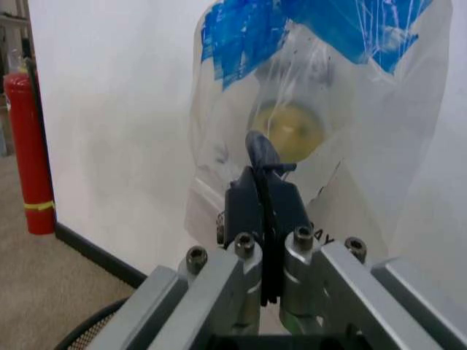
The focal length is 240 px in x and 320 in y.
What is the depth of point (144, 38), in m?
0.525
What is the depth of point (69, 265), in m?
0.755
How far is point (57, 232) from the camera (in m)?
0.848
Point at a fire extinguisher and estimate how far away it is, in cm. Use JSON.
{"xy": [29, 146], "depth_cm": 79.0}
